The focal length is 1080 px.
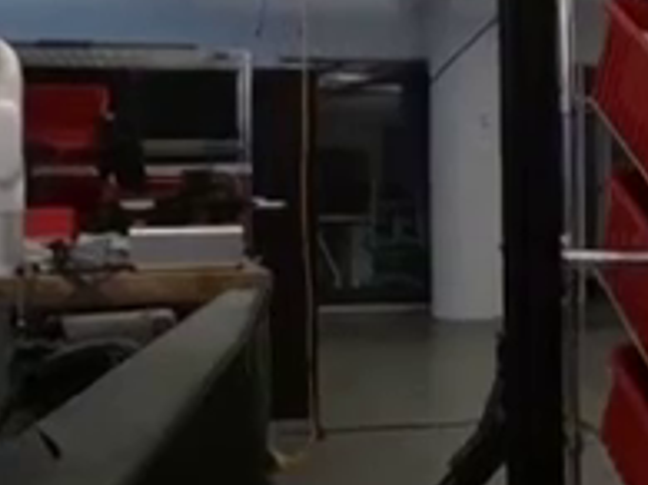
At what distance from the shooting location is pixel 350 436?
14.506 feet

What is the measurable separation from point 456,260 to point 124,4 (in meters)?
2.056

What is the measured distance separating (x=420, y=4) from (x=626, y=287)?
12.457 feet

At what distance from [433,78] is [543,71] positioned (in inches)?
182.57

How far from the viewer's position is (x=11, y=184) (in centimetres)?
263.3

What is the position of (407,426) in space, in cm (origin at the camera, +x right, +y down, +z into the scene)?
(34.4, 74.8, 448.2)

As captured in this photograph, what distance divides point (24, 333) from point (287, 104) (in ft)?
6.686

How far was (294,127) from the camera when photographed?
14.884 ft

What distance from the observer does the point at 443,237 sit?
5.379 m

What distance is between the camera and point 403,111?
534.1 cm

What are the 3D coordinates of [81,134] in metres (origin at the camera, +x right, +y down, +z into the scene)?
(-0.802, -0.363, 3.590)

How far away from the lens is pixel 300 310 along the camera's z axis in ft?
14.485

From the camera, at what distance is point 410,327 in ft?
18.249

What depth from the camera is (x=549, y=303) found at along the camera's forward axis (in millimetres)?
794

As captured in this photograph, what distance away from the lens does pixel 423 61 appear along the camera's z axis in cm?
536.6

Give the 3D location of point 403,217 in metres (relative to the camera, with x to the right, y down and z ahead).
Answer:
(0.396, -0.129, 5.306)
